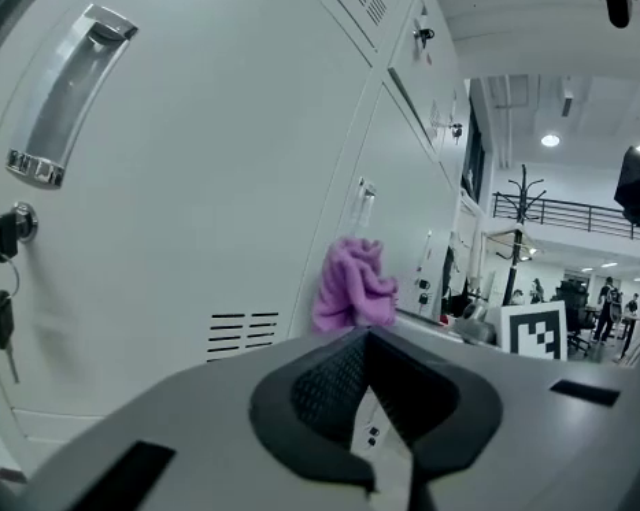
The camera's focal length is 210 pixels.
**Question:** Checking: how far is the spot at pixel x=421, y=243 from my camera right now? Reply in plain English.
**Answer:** Seen from the camera, the spot at pixel x=421, y=243 lies at a depth of 45.0 cm.

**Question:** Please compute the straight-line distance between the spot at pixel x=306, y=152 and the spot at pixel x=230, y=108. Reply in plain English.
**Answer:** The segment joining the spot at pixel x=306, y=152 and the spot at pixel x=230, y=108 has a length of 7.8 cm.

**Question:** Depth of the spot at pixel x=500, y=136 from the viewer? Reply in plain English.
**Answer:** The camera is separated from the spot at pixel x=500, y=136 by 356.2 cm.

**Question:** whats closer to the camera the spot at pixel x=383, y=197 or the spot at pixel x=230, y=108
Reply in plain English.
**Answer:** Comparing how far the spot at pixel x=383, y=197 and the spot at pixel x=230, y=108 are from the camera, the nearer is the spot at pixel x=230, y=108.

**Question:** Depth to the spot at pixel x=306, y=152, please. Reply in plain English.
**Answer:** Looking through the camera, the spot at pixel x=306, y=152 is about 18.5 cm away.

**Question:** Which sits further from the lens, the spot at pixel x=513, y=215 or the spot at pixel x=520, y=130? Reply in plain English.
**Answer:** Out of the spot at pixel x=520, y=130 and the spot at pixel x=513, y=215, the one further from the camera is the spot at pixel x=513, y=215.

